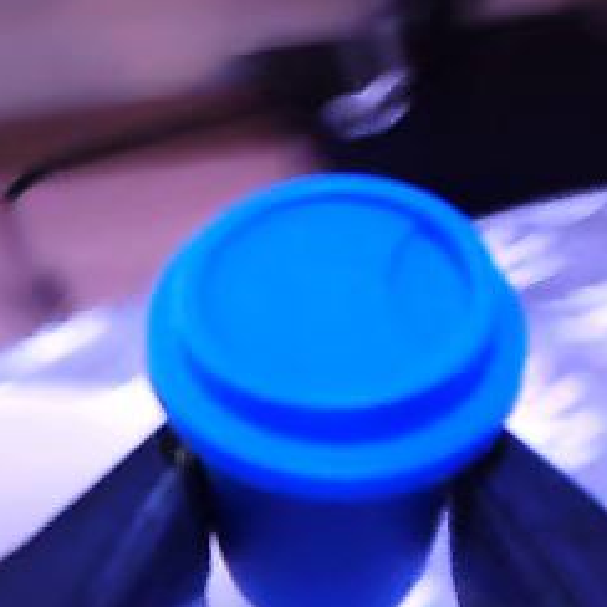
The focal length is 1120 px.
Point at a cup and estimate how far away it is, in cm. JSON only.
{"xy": [339, 324], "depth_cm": 10.2}
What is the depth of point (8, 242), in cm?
40.8
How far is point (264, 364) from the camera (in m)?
0.098
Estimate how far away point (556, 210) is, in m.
0.382
